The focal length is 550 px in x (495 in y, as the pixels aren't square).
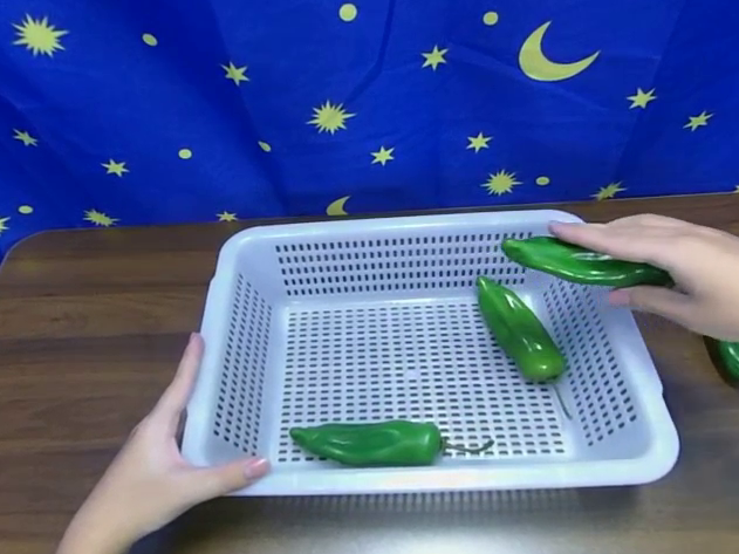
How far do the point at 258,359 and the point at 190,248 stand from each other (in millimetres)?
225

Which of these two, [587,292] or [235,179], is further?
[235,179]

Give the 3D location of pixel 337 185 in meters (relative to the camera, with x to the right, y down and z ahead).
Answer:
(-0.038, -0.118, 0.633)

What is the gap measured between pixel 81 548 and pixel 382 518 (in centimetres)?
22.6

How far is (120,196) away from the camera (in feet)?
2.094

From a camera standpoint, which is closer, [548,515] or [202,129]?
[548,515]

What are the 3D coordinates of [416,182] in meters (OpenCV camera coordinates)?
(0.055, -0.124, 0.641)

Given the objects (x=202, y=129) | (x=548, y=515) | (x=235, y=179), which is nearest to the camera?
(x=548, y=515)

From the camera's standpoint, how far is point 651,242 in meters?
0.359

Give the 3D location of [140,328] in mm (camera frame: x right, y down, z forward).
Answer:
(-248, 62, 598)

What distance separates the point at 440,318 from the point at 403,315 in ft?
0.124

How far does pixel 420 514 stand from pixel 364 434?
0.085 meters

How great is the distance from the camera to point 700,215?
0.641 meters

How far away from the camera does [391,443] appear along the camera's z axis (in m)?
0.459

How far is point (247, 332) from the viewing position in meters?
0.519

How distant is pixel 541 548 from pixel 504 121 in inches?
17.16

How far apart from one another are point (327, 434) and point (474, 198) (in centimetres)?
36.0

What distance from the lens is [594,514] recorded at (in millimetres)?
461

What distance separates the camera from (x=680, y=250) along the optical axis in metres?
0.348

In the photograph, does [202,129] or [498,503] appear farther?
[202,129]

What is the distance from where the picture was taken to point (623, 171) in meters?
0.626

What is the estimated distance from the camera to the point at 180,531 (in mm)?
468

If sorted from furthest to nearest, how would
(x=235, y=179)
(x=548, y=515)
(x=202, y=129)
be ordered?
(x=235, y=179)
(x=202, y=129)
(x=548, y=515)
